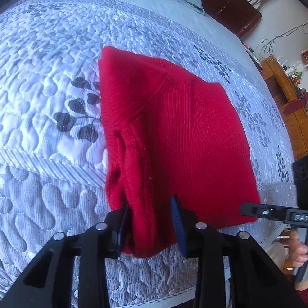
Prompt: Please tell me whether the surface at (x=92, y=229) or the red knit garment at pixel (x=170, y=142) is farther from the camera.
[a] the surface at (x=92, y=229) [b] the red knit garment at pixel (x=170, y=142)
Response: [b]

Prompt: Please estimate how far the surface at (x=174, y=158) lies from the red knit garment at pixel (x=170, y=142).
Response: 18 mm

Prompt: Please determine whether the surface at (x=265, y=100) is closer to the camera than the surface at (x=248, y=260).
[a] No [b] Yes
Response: [a]

